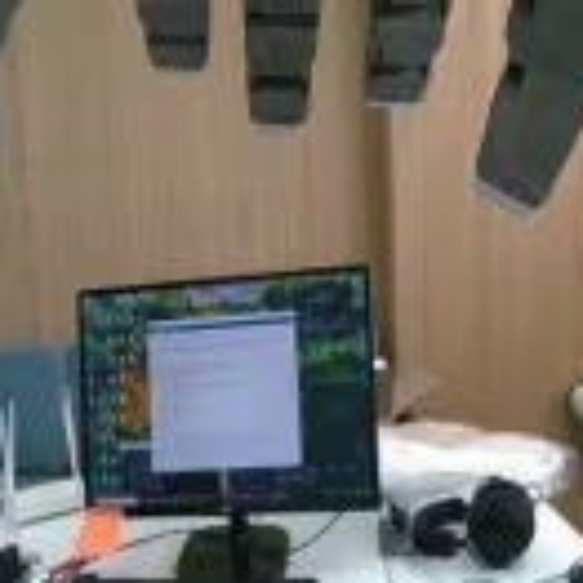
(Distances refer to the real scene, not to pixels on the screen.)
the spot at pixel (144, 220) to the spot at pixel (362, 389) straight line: 1.88 metres
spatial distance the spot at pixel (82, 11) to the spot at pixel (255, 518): 2.11 metres
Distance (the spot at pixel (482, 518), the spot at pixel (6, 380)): 2.05 metres
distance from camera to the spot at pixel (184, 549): 1.13 metres
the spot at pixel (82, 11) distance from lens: 2.67 metres
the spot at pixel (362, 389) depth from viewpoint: 1.07 metres
